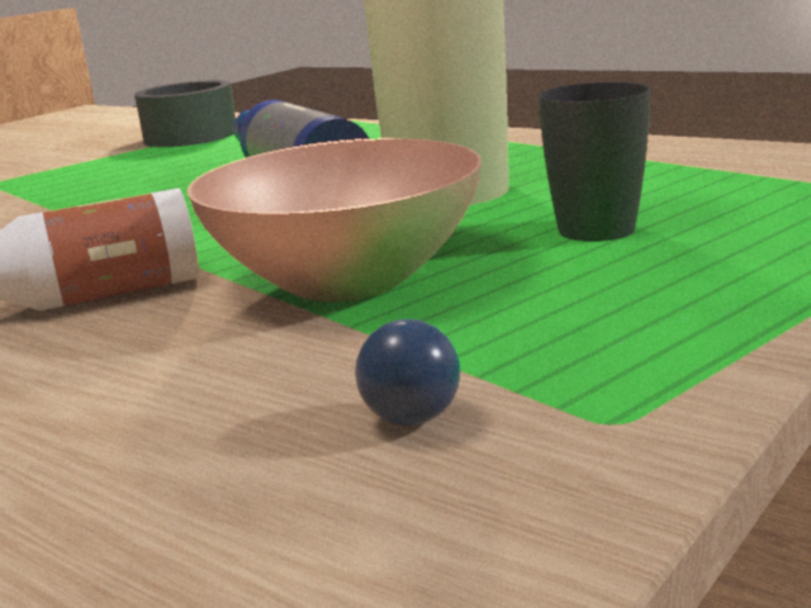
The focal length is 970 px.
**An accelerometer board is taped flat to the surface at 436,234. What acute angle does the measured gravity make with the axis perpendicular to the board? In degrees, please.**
approx. 55 degrees

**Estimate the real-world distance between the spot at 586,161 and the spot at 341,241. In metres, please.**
approx. 0.160 m

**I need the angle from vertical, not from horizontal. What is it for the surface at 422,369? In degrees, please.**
approx. 26 degrees

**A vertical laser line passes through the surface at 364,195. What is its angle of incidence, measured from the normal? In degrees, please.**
approx. 53 degrees

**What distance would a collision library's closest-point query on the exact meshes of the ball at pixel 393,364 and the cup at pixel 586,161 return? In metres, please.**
approx. 0.195 m

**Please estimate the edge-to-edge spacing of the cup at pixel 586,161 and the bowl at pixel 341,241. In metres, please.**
approx. 0.047 m

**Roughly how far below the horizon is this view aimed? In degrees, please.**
approx. 21 degrees

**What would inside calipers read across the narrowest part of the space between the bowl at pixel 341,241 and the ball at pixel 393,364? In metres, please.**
approx. 0.078 m

